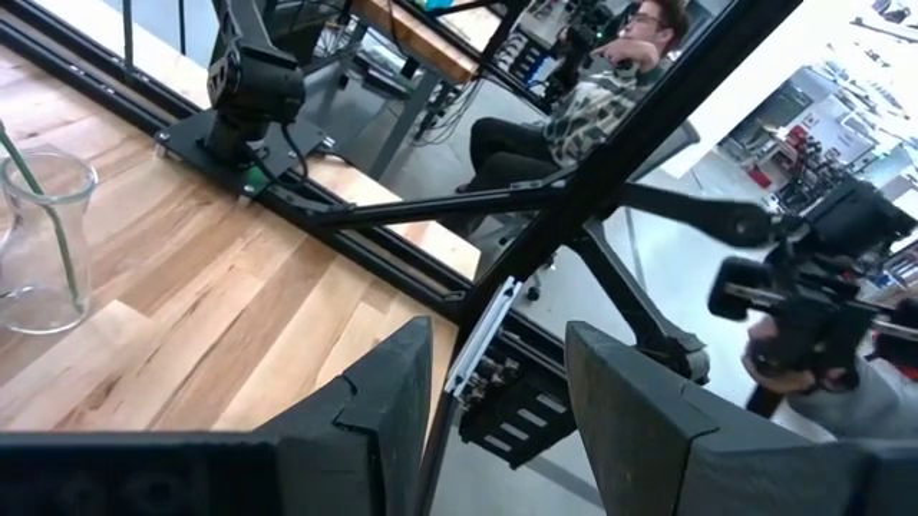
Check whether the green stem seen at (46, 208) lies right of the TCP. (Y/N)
N
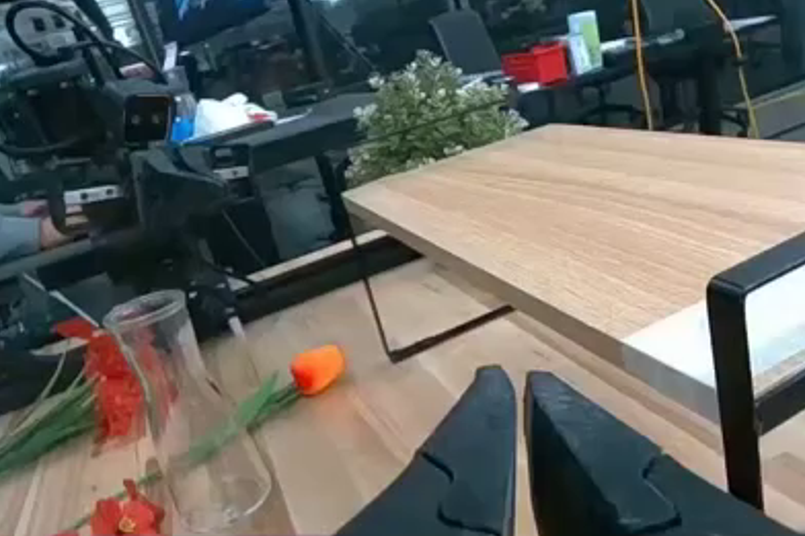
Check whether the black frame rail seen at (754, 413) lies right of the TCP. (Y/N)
Y
